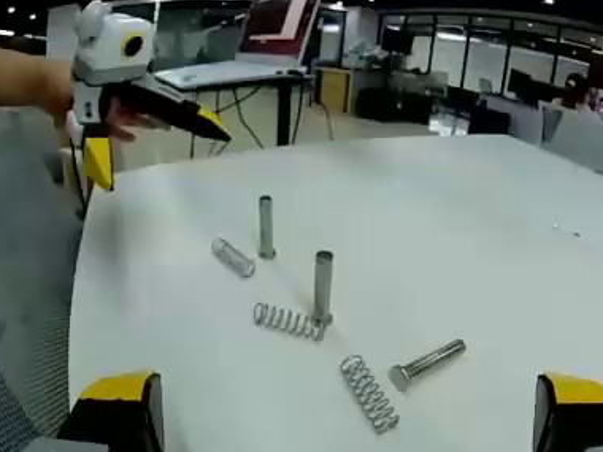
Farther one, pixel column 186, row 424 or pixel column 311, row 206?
Pixel column 311, row 206.
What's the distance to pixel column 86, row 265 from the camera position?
0.294 m.
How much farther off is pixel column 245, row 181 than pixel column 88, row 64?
0.263 m.
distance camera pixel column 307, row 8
0.593 m.
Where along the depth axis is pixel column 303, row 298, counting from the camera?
0.266 m.
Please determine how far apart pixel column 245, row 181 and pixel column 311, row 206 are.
0.129 m.
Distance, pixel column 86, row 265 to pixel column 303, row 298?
0.227 m.
